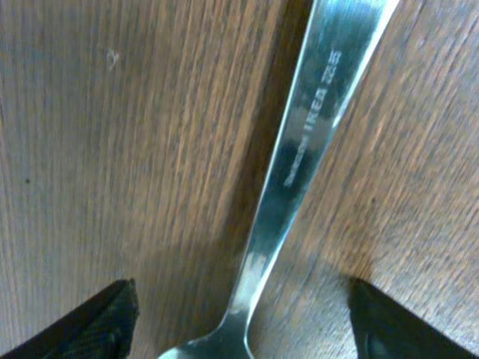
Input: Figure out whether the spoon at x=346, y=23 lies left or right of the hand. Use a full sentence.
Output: To reach the spoon at x=346, y=23, the hand has to go right.
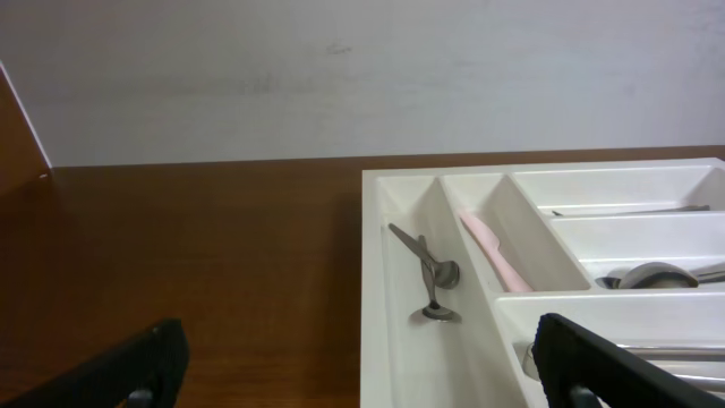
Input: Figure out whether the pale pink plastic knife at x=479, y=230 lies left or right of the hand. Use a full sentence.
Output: To reach the pale pink plastic knife at x=479, y=230, the hand has to go right.
